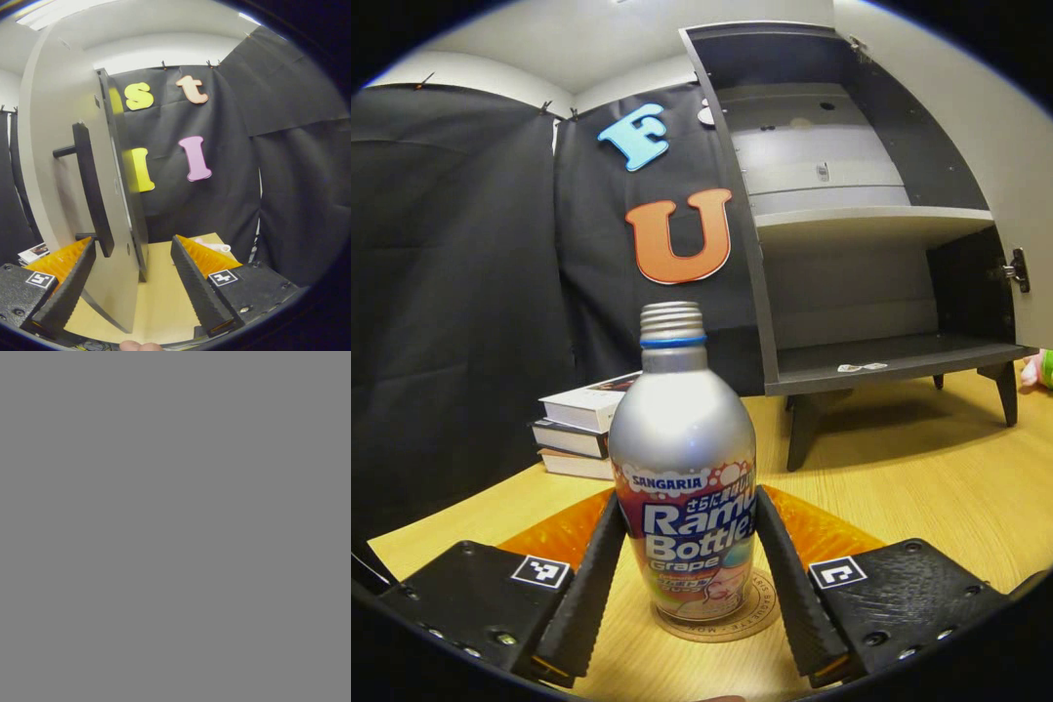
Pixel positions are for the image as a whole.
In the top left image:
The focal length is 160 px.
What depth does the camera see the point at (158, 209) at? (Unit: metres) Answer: approximately 1.003 metres
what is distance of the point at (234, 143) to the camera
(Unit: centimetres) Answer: approximately 99.4 centimetres
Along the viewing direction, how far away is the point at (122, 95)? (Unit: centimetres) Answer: approximately 95.7 centimetres
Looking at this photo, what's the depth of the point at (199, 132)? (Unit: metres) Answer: approximately 0.989 metres
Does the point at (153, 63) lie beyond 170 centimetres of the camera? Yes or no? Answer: no
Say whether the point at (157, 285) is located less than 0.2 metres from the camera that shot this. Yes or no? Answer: no
